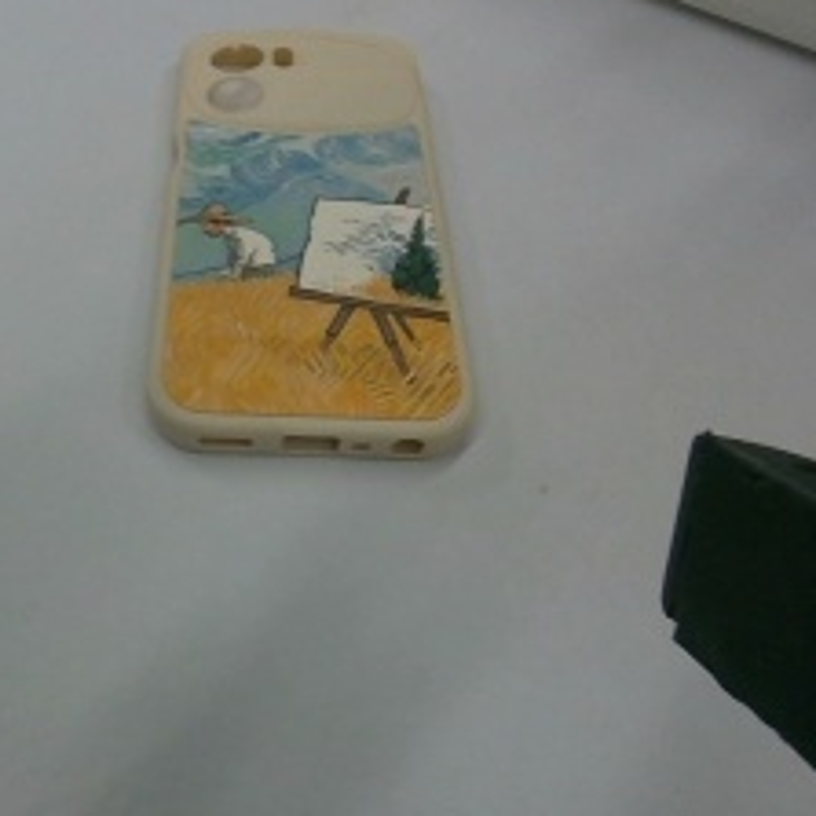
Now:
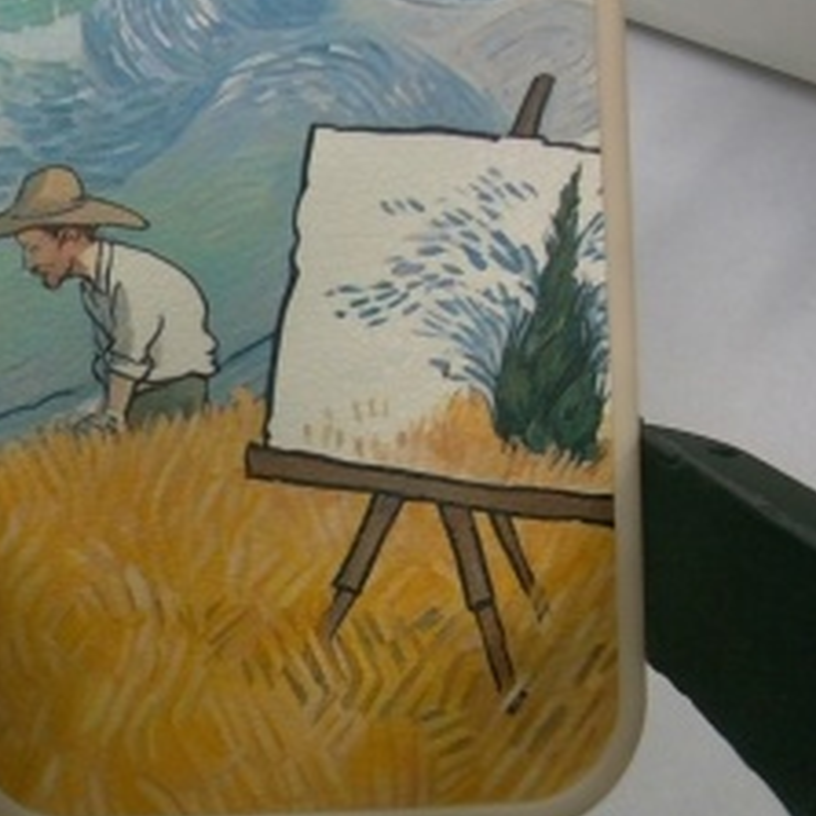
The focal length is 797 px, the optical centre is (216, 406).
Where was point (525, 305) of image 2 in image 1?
moved
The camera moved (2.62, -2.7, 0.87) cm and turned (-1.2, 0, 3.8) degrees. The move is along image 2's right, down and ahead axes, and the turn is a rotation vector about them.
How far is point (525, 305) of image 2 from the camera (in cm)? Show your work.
In image 1: it moved, so can't triangulate
Estimated depth ≈ 8.1 cm
